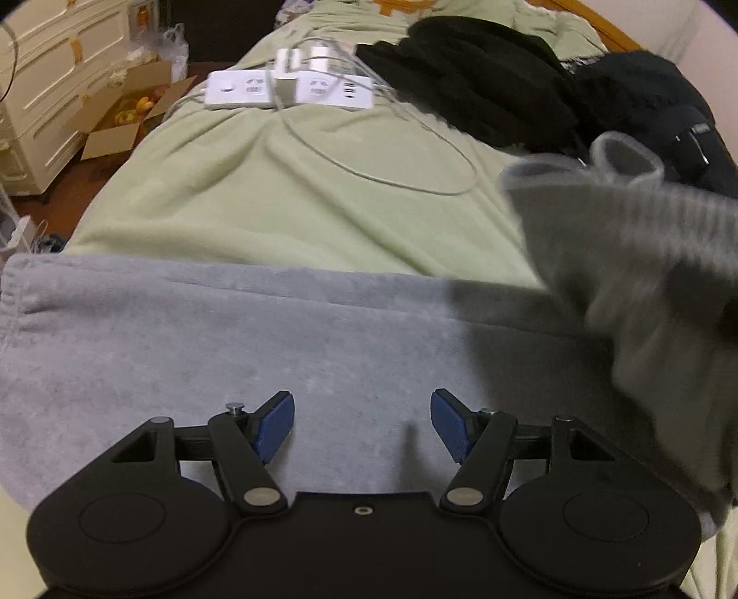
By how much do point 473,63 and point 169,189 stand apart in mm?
449

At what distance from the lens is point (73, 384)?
164 millimetres

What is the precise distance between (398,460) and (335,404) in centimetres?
5.3

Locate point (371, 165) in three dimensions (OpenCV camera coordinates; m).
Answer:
(0.007, -0.164, 0.339)

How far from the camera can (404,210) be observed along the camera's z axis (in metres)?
0.314

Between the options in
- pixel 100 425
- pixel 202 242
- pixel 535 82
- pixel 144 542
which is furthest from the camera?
pixel 535 82

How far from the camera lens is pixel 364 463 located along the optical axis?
0.197m

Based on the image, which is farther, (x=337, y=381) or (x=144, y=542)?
(x=337, y=381)

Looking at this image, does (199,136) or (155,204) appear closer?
(155,204)

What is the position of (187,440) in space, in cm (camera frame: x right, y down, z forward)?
(-5.1, 3.5, 8.5)

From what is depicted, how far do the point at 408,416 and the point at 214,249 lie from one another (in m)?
0.186

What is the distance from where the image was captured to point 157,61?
977 millimetres

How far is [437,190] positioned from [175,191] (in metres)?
0.265

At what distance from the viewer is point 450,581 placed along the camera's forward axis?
40 mm

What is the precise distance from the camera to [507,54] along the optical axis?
39.6 centimetres

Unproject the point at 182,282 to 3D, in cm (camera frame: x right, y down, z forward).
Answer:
(-12.5, -2.6, 21.4)

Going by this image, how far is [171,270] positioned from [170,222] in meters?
0.060

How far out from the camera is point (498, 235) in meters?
0.331

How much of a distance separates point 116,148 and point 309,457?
1.166m

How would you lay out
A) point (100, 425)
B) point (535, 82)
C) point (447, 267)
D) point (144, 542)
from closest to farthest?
point (144, 542) < point (100, 425) < point (447, 267) < point (535, 82)

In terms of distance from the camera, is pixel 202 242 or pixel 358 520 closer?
pixel 358 520

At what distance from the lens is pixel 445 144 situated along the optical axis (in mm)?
408

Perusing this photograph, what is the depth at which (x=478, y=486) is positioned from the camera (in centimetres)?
6.3
